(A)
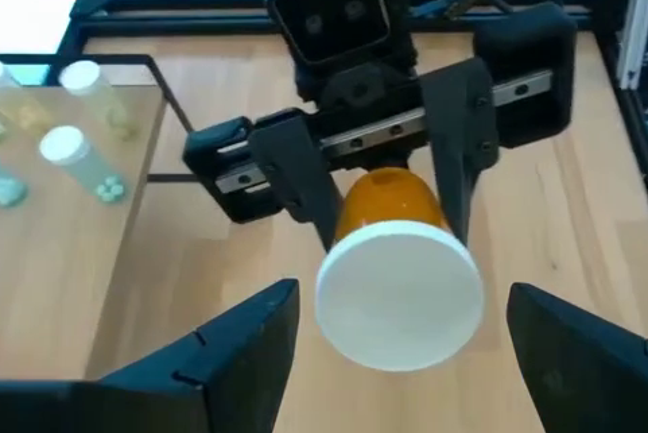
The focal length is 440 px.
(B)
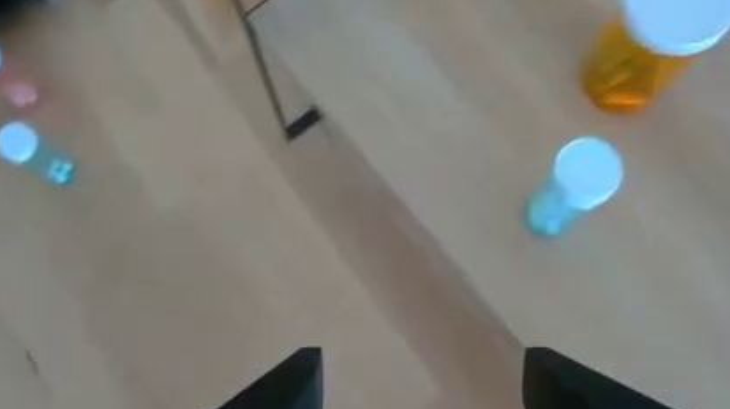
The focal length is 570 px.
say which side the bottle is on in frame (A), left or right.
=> left
